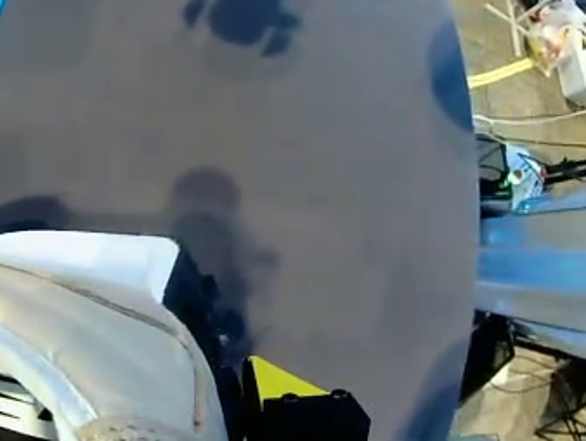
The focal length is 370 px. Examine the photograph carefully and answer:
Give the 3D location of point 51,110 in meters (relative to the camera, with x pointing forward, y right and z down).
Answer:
(0.321, -0.256, -0.122)

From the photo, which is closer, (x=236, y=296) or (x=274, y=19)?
(x=236, y=296)

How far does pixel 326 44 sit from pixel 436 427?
515 mm

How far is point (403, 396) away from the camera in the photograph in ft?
1.339

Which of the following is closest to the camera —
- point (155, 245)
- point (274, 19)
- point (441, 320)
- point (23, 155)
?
point (155, 245)

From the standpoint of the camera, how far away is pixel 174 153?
35.4 centimetres

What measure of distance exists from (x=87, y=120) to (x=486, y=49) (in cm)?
182.6

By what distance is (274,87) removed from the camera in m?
0.386

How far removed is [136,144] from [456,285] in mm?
414

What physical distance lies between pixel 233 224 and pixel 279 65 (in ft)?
0.616

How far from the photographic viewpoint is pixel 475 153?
1.493 ft

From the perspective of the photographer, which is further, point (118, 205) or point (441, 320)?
point (441, 320)

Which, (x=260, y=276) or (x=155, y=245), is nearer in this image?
(x=155, y=245)

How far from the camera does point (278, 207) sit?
1.244 ft

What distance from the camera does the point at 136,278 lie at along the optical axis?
99 mm

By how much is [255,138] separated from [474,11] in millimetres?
1807

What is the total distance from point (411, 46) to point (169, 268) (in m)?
0.463

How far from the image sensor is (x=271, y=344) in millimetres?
369

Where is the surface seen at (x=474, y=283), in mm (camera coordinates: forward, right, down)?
(443, 245, 82)

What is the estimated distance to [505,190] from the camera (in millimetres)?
997

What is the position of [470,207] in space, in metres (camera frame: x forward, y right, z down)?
(0.446, 0.238, -0.016)

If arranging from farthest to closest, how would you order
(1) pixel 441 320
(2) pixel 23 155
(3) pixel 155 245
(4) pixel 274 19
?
1. (1) pixel 441 320
2. (4) pixel 274 19
3. (2) pixel 23 155
4. (3) pixel 155 245

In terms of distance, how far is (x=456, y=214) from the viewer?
1.441ft
